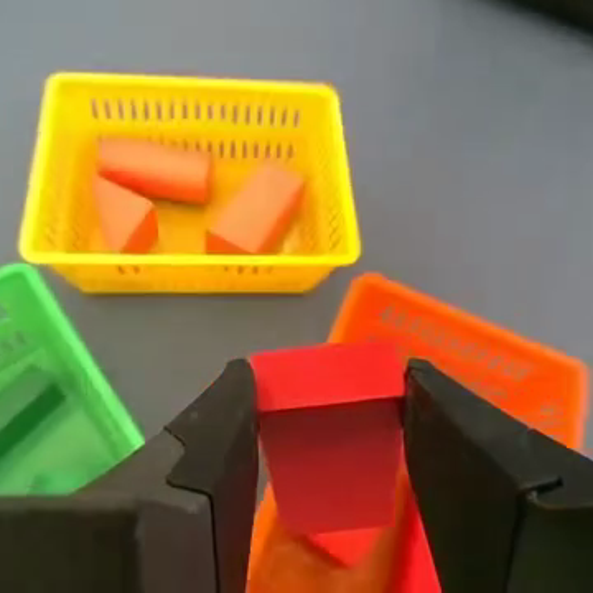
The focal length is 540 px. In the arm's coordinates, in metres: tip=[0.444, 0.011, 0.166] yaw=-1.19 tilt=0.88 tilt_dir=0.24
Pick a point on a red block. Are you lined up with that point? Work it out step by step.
Red block: pixel (323, 382)
Where the gripper would land if it went straight down: (330, 394)
Gap right in the picture ≈ -0.002 m
Gap up in the picture ≈ 0.001 m
Picture right, in the arm's axes = (cos(yaw), sin(yaw)) = (cos(-1.19), sin(-1.19)) = (0.372, -0.928)
Picture up, in the arm's axes = (-sin(yaw), cos(yaw)) = (0.928, 0.372)
Move = gap right * picture right + gap up * picture up = -0.002 * (0.372, -0.928) + 0.001 * (0.928, 0.372) = (0.000, 0.002) m
Goal = tip + move = (0.444, 0.011) + (0.000, 0.002) = (0.444, 0.013) m
Length of the move = sqrt(0.000^2 + 0.002^2) = 0.002 m
Lined up (within 0.02 m)? 0.002 < 0.02, so yes
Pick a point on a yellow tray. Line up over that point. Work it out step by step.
Yellow tray: pixel (186, 261)
Where the gripper would land if it went straight down: (330, 394)
Gap right in the picture ≈ -0.037 m
Gap up in the picture ≈ 0.104 m
Picture right, in the arm's axes = (cos(yaw), sin(yaw)) = (cos(-1.19), sin(-1.19)) = (0.372, -0.928)
Picture up, in the arm's axes = (-sin(yaw), cos(yaw)) = (0.928, 0.372)
Move = gap right * picture right + gap up * picture up = -0.037 * (0.372, -0.928) + 0.104 * (0.928, 0.372) = (0.083, 0.073) m
Goal = tip + move = (0.444, 0.011) + (0.083, 0.073) = (0.527, 0.084) m
Length of the move = sqrt(0.083^2 + 0.073^2) = 0.111 m
Lined up to begin with (within 0.02 m)? 0.111 >= 0.02, so no
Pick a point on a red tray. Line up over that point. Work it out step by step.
Red tray: pixel (475, 366)
Where the gripper would land if it went straight down: (330, 394)
Gap right in the picture ≈ 0.108 m
Gap up in the picture ≈ 0.066 m
Picture right, in the arm's axes = (cos(yaw), sin(yaw)) = (cos(-1.19), sin(-1.19)) = (0.372, -0.928)
Picture up, in the arm's axes = (-sin(yaw), cos(yaw)) = (0.928, 0.372)
Move = gap right * picture right + gap up * picture up = 0.108 * (0.372, -0.928) + 0.066 * (0.928, 0.372) = (0.101, -0.076) m
Goal = tip + move = (0.444, 0.011) + (0.101, -0.076) = (0.545, -0.065) m
Length of the move = sqrt(0.101^2 + (-0.076)^2) = 0.126 m
Lined up to begin with (within 0.02 m)? 0.126 >= 0.02, so no
